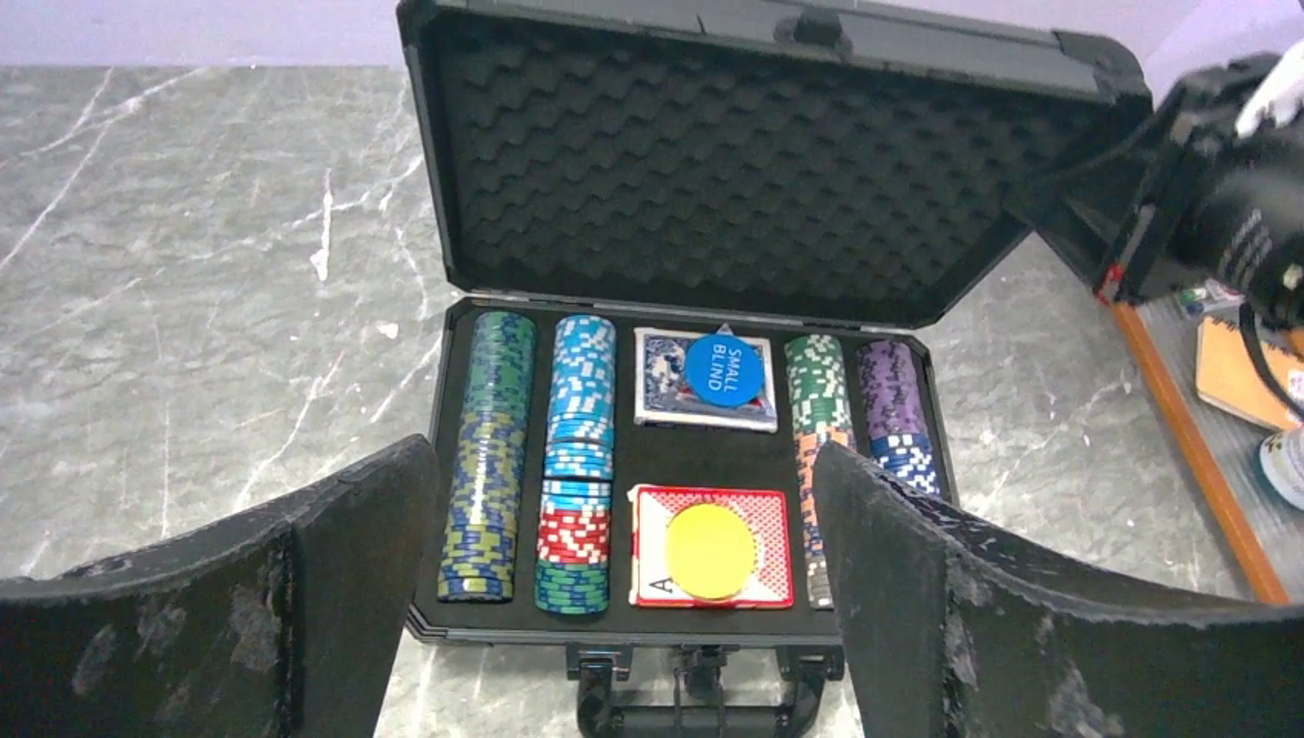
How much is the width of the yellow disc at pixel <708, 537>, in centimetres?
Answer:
~4.9 cm
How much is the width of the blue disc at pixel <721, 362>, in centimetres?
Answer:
~4.9 cm
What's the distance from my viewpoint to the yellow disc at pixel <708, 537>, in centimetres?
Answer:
~36.0 cm
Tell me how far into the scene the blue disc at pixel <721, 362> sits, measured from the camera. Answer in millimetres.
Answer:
~413 mm
